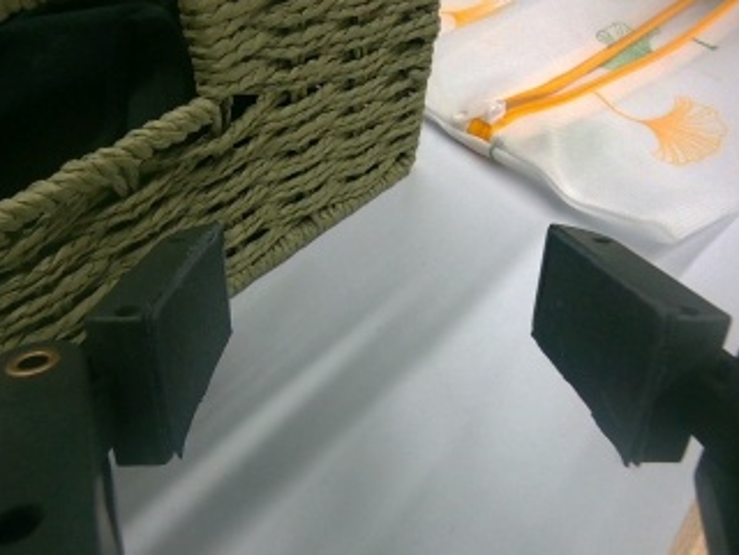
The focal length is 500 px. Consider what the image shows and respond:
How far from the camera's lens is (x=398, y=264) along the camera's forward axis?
0.18 metres

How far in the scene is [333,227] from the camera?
0.19 metres

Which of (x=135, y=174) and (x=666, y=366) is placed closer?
(x=666, y=366)

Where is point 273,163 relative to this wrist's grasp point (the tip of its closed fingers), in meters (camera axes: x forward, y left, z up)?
(0.037, 0.029, 0.029)

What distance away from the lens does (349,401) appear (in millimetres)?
146

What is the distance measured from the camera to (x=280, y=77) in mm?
128

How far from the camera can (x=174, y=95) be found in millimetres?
114

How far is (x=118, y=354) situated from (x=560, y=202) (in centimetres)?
17.5

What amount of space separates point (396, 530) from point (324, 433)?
0.102 feet

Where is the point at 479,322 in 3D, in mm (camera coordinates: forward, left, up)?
(164, -35, -15)

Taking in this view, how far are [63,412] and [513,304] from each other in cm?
13.8

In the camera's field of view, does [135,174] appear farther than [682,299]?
Yes

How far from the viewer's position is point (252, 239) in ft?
0.52

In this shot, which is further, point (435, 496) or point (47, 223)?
point (435, 496)

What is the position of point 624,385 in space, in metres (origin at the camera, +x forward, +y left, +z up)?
(0.082, -0.041, -0.017)

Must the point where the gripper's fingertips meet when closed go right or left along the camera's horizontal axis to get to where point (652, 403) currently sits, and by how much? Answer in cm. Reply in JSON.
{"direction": "right", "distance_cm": 4.2}

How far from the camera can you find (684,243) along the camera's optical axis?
188mm

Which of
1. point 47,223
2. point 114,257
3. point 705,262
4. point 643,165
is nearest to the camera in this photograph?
point 47,223

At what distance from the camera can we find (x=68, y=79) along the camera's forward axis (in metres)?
0.11

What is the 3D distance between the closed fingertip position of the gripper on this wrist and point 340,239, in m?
0.08

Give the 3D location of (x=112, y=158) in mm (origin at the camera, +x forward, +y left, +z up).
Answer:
(102, 54, 25)

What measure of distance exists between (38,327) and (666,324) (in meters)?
0.13

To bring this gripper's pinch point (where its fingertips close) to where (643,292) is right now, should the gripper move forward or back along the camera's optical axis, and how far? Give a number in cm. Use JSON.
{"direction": "back", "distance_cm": 2.8}

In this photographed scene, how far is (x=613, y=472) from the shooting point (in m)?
0.14

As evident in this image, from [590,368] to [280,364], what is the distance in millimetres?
91

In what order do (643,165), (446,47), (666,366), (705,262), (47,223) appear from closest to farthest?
(666,366) → (47,223) → (705,262) → (643,165) → (446,47)

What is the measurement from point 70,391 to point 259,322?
95 mm
